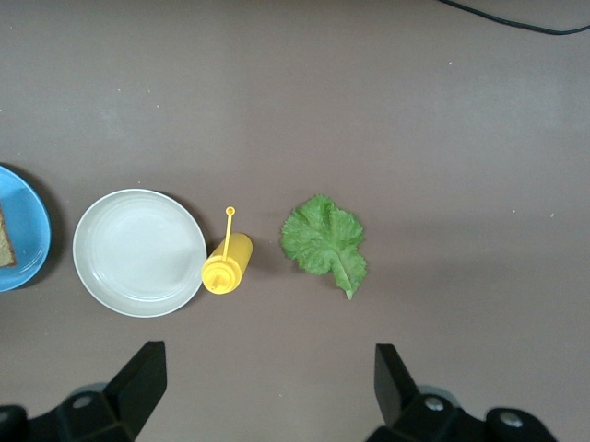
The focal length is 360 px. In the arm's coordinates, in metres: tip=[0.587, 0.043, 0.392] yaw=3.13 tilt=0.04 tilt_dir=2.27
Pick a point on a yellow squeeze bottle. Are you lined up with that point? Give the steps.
Yellow squeeze bottle: at (224, 269)
Going straight down, the gripper lands at: (282, 225)
Offset right in the picture ≈ -0.065 m
Offset up in the picture ≈ -0.028 m
Picture right, in the arm's axes = (cos(yaw), sin(yaw)) = (cos(3.13), sin(3.13)) = (-1.000, 0.012)
Picture up, in the arm's axes = (-sin(yaw), cos(yaw)) = (-0.012, -1.000)
Move = offset right × picture right + offset up × picture up = -0.065 × (-1.000, 0.012) + (-0.028) × (-0.012, -1.000) = (0.065, 0.027) m
Target = tip + move = (0.587, 0.043) + (0.065, 0.027) = (0.652, 0.070) m
Length of the move = √(0.065² + 0.027²) = 0.070 m
Lined up (within 0.02 m)? 0.070 ≥ 0.02, so no
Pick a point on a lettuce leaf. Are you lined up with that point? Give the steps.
Lettuce leaf: at (323, 234)
Going straight down, the gripper lands at: (282, 225)
Offset right in the picture ≈ 0.062 m
Offset up in the picture ≈ -0.013 m
Picture right, in the arm's axes = (cos(yaw), sin(yaw)) = (cos(3.13), sin(3.13)) = (-1.000, 0.012)
Picture up, in the arm's axes = (-sin(yaw), cos(yaw)) = (-0.012, -1.000)
Move = offset right × picture right + offset up × picture up = 0.062 × (-1.000, 0.012) + (-0.013) × (-0.012, -1.000) = (-0.062, 0.014) m
Target = tip + move = (0.587, 0.043) + (-0.062, 0.014) = (0.525, 0.057) m
Length of the move = √((-0.062)² + 0.014²) = 0.064 m
Lined up (within 0.02 m)? 0.064 ≥ 0.02, so no
